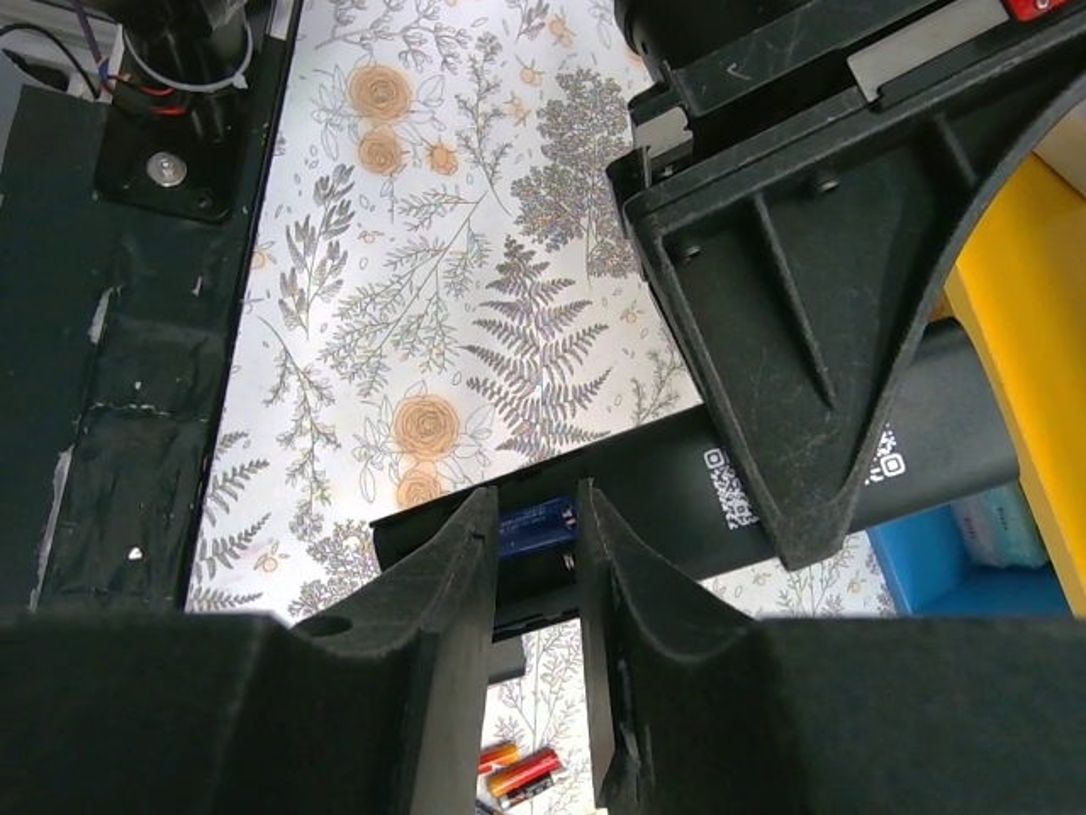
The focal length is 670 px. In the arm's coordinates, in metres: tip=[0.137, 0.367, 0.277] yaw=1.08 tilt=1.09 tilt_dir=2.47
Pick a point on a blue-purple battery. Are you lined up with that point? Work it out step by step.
Blue-purple battery: pixel (537, 527)
Where the gripper would land, going straight down: (519, 503)
Error right in the image ≈ 0.004 m
Error up in the image ≈ -0.006 m
Image right, in the arm's axes = (cos(yaw), sin(yaw)) = (cos(1.08), sin(1.08)) = (0.471, 0.882)
Image up, in the arm's axes = (-sin(yaw), cos(yaw)) = (-0.882, 0.471)
Move = error right × image right + error up × image up = 0.004 × (0.471, 0.882) + (-0.006) × (-0.882, 0.471) = (0.007, 0.001) m
New position = tip + move = (0.137, 0.367) + (0.007, 0.001) = (0.144, 0.368) m
Distance to move = √(0.007² + 0.001²) = 0.007 m
Lined up (within 0.02 m)? 0.007 < 0.02, so yes
